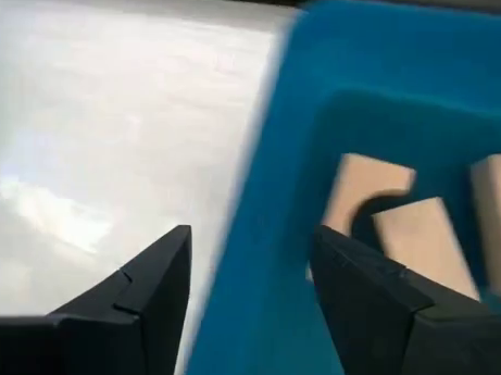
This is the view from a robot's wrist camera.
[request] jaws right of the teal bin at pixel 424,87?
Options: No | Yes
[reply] No
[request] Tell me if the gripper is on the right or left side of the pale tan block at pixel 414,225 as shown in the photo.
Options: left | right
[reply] left
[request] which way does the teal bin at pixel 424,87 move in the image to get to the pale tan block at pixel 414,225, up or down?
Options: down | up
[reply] down
